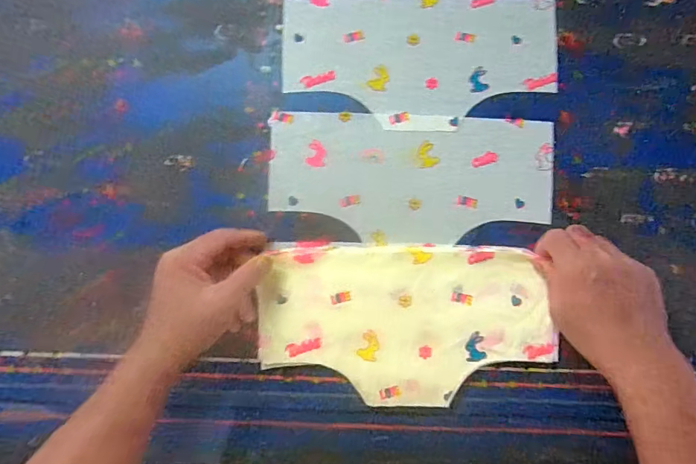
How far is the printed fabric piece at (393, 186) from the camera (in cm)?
48.0
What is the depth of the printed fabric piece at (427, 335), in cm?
45.8
